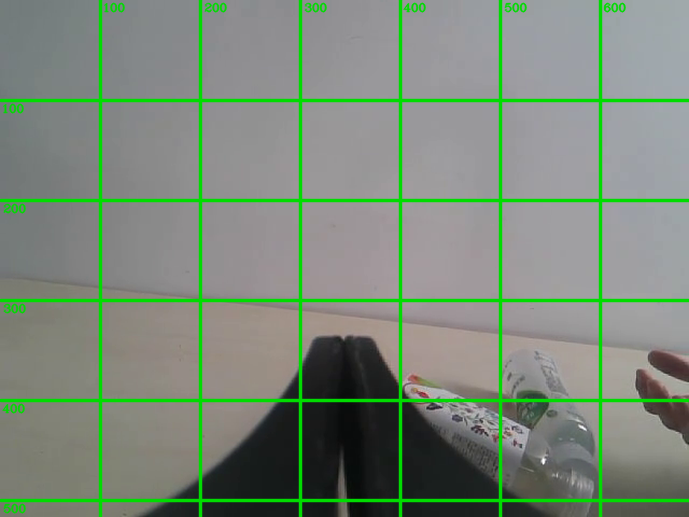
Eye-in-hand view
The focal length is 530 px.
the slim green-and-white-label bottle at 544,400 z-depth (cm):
51
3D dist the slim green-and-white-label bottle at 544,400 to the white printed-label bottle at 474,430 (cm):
11
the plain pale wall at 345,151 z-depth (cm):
66
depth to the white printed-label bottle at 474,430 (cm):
43
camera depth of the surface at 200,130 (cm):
63
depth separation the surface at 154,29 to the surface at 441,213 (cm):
12
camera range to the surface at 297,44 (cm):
61
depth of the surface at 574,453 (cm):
41
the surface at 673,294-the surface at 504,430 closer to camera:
surface at 504,430
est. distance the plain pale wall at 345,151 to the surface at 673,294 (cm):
55
